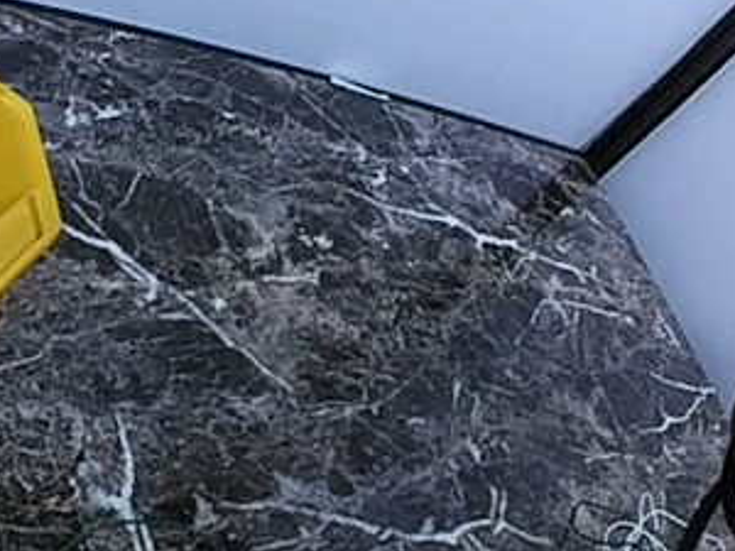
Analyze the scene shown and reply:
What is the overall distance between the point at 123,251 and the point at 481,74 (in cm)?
47.0

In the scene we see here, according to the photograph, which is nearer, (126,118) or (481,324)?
(126,118)

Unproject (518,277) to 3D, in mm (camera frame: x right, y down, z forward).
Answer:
(121, 2, 667)

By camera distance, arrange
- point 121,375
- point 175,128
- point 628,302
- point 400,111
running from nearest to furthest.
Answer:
point 121,375 < point 175,128 < point 400,111 < point 628,302

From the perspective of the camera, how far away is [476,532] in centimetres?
46.9

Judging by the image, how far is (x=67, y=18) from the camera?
0.546 m

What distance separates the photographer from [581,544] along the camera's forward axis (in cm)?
52.1

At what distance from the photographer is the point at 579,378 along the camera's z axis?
0.636m

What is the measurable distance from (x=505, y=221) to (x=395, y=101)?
14.0 cm

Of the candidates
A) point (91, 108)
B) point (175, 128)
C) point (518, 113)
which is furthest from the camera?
point (518, 113)

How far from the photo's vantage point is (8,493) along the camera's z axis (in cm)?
31.5

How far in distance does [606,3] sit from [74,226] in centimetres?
57.0

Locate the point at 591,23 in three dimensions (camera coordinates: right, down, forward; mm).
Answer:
(224, -245, 786)

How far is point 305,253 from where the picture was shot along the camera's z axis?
20.55 inches

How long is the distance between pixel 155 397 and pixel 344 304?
158 mm

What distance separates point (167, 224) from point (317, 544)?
195 mm

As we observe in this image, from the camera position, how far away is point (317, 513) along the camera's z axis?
0.410m

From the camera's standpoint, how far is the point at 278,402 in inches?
17.20

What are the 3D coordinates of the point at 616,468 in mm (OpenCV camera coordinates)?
(185, 142, 595)

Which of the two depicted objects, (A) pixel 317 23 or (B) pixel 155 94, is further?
(A) pixel 317 23

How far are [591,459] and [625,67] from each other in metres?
0.470

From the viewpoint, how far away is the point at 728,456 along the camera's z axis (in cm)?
24.7

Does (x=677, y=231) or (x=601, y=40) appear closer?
(x=601, y=40)
